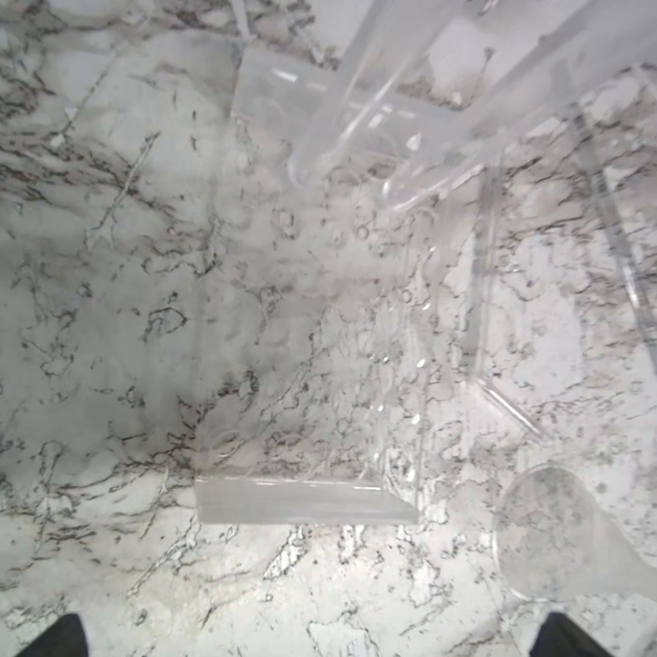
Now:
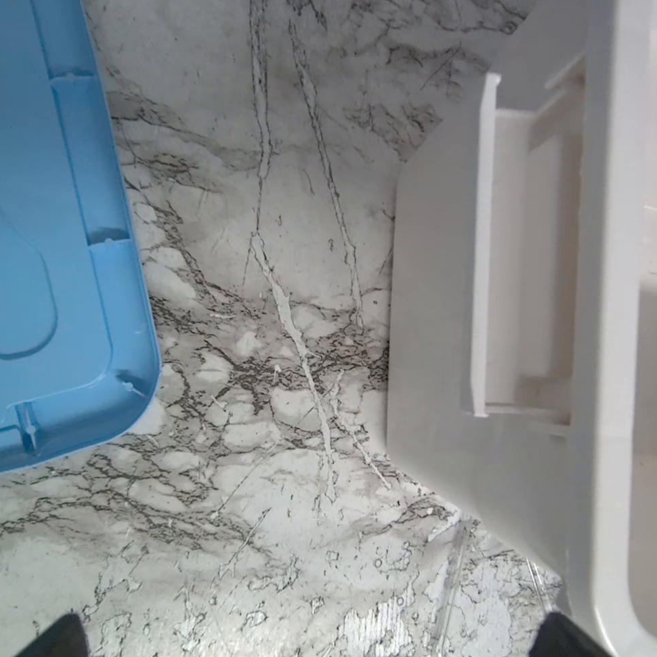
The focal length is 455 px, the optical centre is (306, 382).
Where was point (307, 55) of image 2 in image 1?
out of view
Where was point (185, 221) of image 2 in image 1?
out of view
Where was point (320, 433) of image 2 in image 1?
[227, 5]
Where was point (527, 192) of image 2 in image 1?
out of view
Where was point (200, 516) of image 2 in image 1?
[31, 142]
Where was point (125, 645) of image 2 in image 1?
out of view
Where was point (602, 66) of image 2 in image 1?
out of view
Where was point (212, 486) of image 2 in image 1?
[44, 89]
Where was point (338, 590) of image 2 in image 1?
[300, 275]
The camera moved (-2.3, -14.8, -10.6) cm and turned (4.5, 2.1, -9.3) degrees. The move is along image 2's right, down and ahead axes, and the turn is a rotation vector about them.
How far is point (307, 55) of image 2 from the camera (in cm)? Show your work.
Same point in image 1: out of view, so can't triangulate
Depth by eye ≈ 27.0 cm
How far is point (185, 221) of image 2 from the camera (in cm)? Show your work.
Same point in image 1: out of view, so can't triangulate
Depth by eye ≈ 25.0 cm
